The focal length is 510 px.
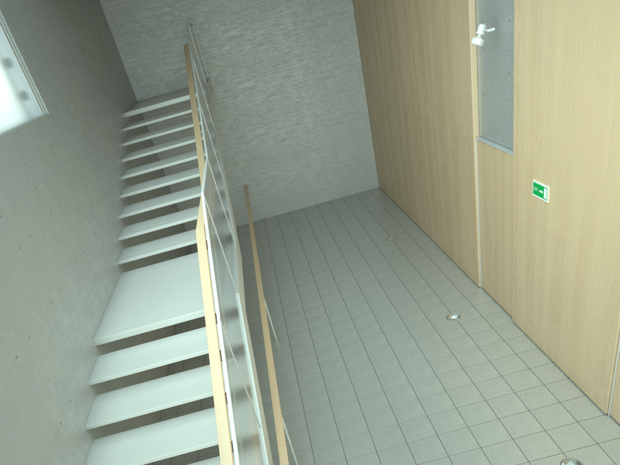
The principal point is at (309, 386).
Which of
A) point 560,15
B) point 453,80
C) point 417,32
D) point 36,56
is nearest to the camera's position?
point 560,15

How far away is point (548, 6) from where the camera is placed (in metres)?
4.18

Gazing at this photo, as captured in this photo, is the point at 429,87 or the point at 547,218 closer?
the point at 547,218

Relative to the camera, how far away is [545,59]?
4.40 m

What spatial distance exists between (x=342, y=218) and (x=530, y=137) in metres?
6.36

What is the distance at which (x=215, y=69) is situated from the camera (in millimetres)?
10467

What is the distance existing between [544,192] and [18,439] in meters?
5.04

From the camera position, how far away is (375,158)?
11.9 metres

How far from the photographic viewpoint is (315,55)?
34.7 feet

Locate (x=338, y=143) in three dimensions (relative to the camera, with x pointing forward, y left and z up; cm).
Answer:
(1157, -63, 547)

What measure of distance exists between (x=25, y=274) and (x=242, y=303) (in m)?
1.93

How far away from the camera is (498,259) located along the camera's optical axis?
21.6ft

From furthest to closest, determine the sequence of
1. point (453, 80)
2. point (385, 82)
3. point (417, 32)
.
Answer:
point (385, 82) > point (417, 32) > point (453, 80)

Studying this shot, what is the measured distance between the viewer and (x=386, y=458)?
5.19 metres

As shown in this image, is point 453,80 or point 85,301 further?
point 453,80

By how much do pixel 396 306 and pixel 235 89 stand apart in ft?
21.5

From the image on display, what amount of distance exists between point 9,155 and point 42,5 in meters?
3.39

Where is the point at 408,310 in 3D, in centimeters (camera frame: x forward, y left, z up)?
(739, -142, 109)

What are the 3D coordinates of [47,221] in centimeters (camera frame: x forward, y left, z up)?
(492, 251, 157)

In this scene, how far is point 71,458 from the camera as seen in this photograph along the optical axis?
4.19 metres

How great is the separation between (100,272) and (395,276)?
4525 mm

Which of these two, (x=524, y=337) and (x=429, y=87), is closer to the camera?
(x=524, y=337)

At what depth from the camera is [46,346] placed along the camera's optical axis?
4.27m
